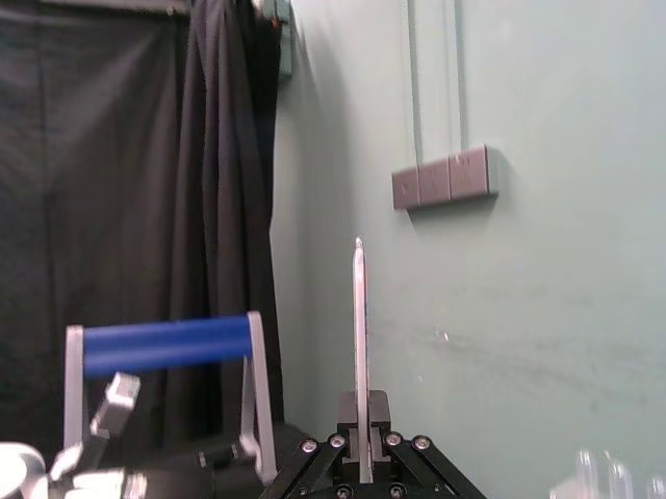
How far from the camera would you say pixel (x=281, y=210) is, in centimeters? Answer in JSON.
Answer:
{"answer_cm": 154.3}
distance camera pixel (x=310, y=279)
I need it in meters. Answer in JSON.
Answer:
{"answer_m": 1.380}
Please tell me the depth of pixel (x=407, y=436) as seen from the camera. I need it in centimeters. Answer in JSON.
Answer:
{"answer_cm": 100.4}
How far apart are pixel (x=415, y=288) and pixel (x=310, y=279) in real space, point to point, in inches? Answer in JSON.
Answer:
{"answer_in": 19.5}
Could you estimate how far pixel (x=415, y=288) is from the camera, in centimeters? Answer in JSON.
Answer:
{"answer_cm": 96.6}
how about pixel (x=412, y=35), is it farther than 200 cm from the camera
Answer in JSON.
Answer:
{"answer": false}
